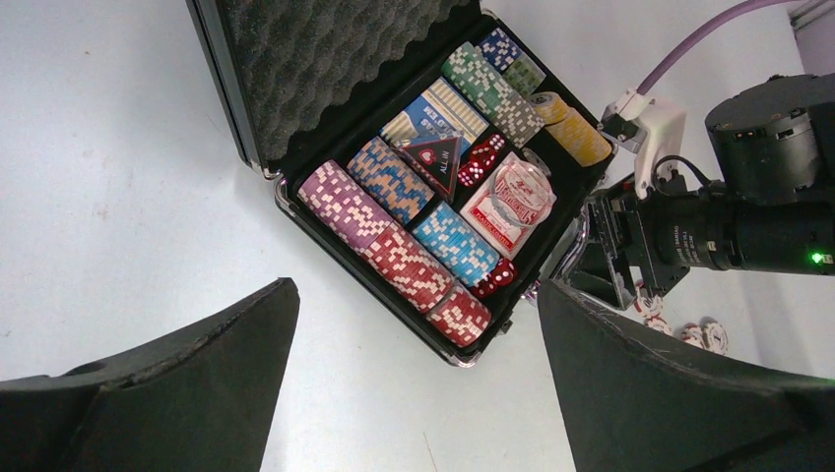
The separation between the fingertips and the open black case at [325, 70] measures twenty centimetres.
